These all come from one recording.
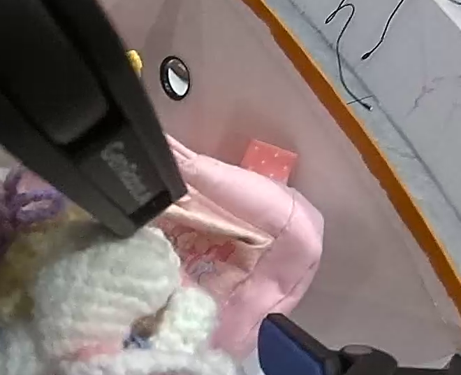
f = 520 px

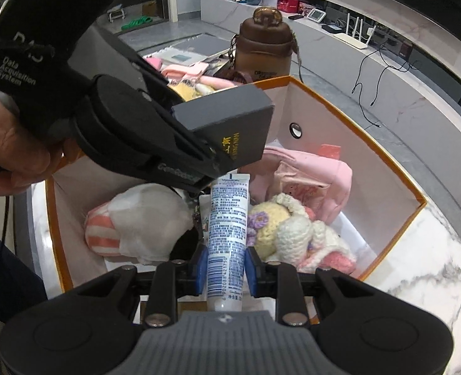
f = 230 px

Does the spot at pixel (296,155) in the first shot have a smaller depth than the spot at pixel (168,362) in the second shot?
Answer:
no
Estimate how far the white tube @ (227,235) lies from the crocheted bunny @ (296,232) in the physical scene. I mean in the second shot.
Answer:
6.6cm
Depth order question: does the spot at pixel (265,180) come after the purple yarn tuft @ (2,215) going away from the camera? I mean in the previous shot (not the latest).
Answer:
yes
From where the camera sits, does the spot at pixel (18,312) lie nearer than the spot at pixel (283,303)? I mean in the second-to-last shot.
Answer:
yes
